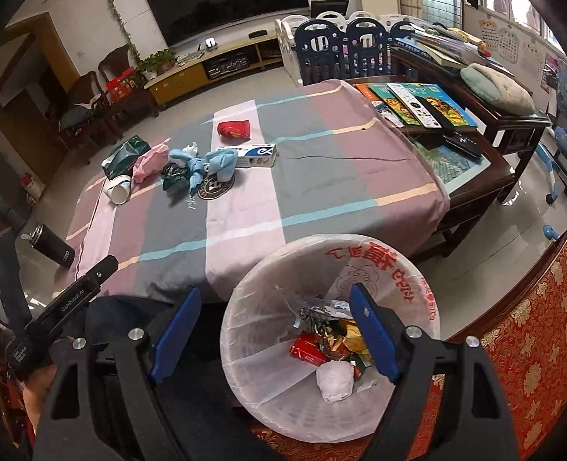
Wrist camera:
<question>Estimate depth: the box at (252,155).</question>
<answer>42.6 cm</answer>
